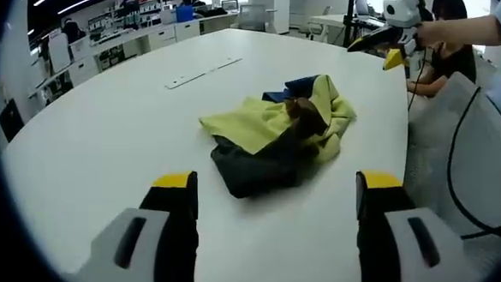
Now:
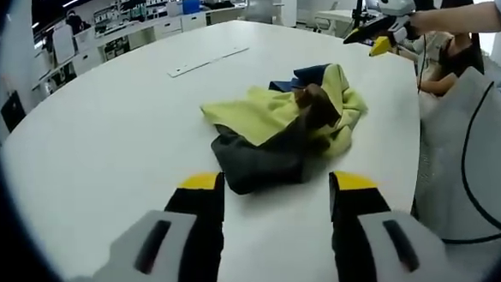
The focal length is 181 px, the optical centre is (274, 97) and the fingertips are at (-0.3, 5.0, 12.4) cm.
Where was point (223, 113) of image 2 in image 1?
[221, 124]
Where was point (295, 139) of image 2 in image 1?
[287, 147]
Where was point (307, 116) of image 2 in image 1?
[297, 126]
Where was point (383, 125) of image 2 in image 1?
[370, 131]
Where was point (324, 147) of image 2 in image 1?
[314, 154]
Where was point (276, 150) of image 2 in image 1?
[270, 158]
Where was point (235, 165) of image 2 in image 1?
[233, 173]
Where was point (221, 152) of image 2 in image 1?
[220, 161]
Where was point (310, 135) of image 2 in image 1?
[300, 143]
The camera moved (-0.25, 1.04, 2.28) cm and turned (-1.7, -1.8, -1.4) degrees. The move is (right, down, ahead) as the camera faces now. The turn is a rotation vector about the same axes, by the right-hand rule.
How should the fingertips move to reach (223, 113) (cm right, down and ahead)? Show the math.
In image 1: (221, 124)
Lens distortion: small
Without the rotation = (221, 124) rotated by (1.7, 1.8, 1.4) degrees = (227, 117)
Parallax in x = 227 - 223 = 4 px, too small to triangulate
Estimated depth ~ 27.9 cm
Right of the camera ~ -8.1 cm
Down from the camera ~ 2.5 cm
Offset = (right, down, depth) - fingertips = (-8.1, 2.5, 27.9) - (-0.3, 5.0, 12.4) = (-7.8, -2.5, 15.5) cm
Between the fingers? no
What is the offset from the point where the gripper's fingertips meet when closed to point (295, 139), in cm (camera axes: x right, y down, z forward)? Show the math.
In image 1: (287, 147)
Lens distortion: small
Without the rotation = (287, 147) rotated by (1.7, 1.8, 1.4) degrees = (291, 142)
Parallax in x = 291 - 295 = -4 px, too small to triangulate
Estimated depth ~ 19.9 cm
Right of the camera = (x - centre x) * depth / focal length = (295 - 274) * 19.9 / 181 = 2.3 cm
Down from the camera = (y - centre y) * depth / focal length = (139 - 97) * 19.9 / 181 = 4.6 cm
Offset = (right, down, depth) - fingertips = (2.3, 4.6, 19.9) - (-0.3, 5.0, 12.4) = (2.6, -0.4, 7.5) cm
Between the fingers? no
